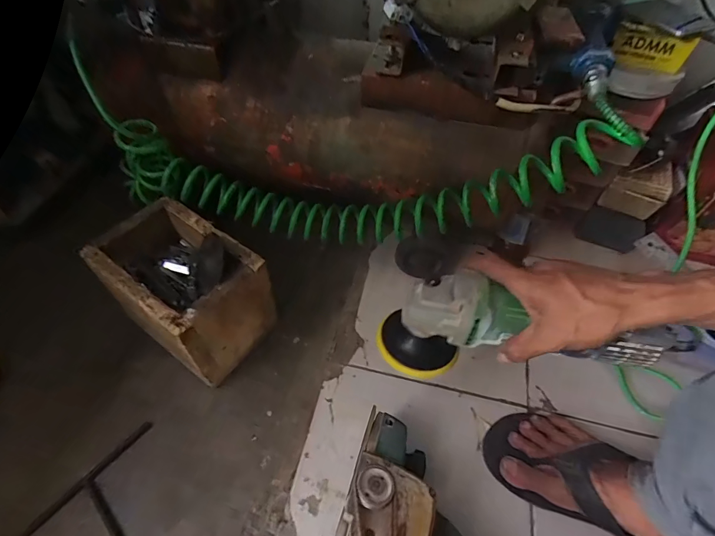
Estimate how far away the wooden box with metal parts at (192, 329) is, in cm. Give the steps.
Edges: (121, 221), (258, 342)
True size ≈ 25.8 cm
Size in the image = sqrt((258 - 121)^2 + (342 - 221)^2) = 183 px
Focal length ≈ 380 px
Depth = focal length * true size / size in the image = 380 * 25.8 / 183 = 53.6 cm
